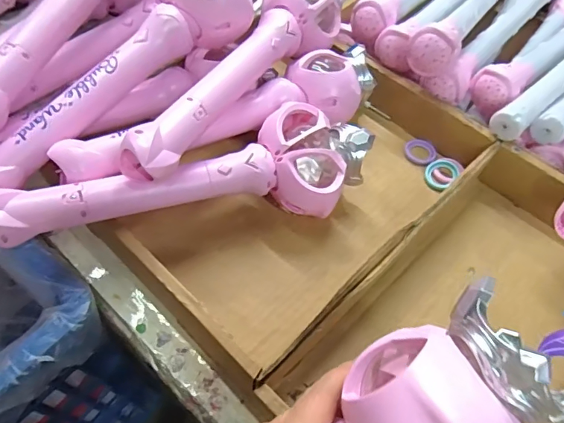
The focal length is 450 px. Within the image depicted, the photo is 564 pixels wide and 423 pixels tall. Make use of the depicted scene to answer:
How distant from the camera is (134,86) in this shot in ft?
1.54

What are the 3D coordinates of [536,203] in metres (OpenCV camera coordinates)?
(0.278, -0.007, 0.507)

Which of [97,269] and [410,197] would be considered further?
[410,197]

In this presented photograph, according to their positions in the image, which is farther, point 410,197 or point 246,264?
point 410,197

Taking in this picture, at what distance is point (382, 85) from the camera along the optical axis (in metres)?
0.58

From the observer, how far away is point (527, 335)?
429mm

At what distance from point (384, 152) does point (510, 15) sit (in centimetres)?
26.4

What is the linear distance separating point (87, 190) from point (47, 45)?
0.535ft

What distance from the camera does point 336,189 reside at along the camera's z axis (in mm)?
449

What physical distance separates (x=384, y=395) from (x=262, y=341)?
0.718ft

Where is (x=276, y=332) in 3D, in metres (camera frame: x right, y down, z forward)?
(-0.006, 0.114, 0.415)

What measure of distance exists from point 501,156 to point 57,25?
1.568 feet

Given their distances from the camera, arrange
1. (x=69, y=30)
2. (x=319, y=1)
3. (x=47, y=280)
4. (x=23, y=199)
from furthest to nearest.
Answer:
1. (x=319, y=1)
2. (x=69, y=30)
3. (x=47, y=280)
4. (x=23, y=199)

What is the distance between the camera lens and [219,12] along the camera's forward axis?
18.81 inches

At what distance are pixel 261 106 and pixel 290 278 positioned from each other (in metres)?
0.18

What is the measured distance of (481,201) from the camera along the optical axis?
530 mm

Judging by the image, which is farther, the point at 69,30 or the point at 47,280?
the point at 69,30

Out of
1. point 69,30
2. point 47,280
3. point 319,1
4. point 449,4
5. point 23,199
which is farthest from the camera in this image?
point 449,4

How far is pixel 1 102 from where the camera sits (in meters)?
0.41

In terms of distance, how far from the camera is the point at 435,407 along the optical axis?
190mm

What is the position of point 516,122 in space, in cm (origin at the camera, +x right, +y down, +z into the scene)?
(23.9, -8.9, 48.0)

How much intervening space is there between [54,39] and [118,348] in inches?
13.60

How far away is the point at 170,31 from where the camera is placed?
18.14 inches
